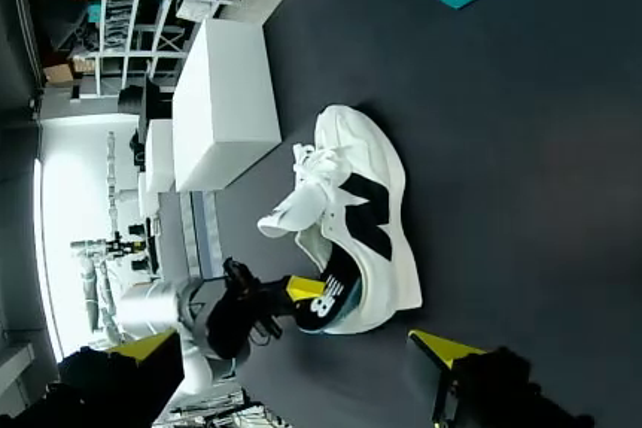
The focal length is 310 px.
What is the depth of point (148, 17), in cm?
321.1
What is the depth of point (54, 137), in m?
3.799
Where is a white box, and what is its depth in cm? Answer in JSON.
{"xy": [224, 105], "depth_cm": 53.9}
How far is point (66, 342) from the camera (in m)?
3.569
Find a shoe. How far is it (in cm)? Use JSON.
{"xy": [343, 206], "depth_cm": 34.1}
